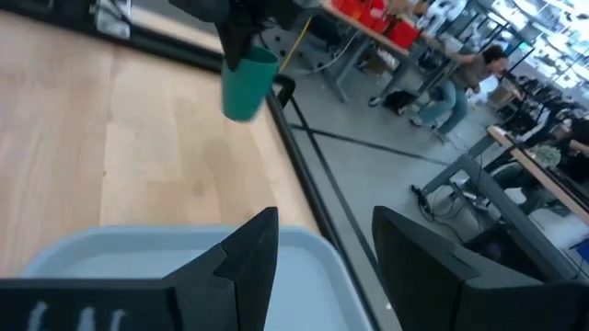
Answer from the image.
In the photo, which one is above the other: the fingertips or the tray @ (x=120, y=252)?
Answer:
the fingertips
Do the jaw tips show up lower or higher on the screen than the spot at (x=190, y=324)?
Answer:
higher
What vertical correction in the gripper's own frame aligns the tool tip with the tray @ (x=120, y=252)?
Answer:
down: 133mm
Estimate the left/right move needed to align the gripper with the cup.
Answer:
left: 76mm
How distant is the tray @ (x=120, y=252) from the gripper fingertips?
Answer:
280mm
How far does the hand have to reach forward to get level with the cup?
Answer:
328mm
